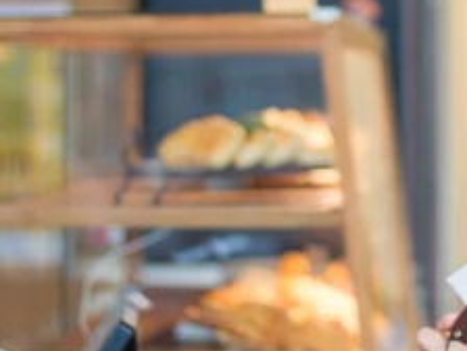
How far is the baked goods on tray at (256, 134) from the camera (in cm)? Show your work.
Endpoints: (158, 146), (334, 141)
True size ≈ 37.9 cm
Size in the image = sqrt((334 - 158)^2 + (146 - 141)^2) = 176 px
Focal length ≈ 1530 px
Depth = focal length * true size / size in the image = 1530 * 37.9 / 176 = 329.5 cm
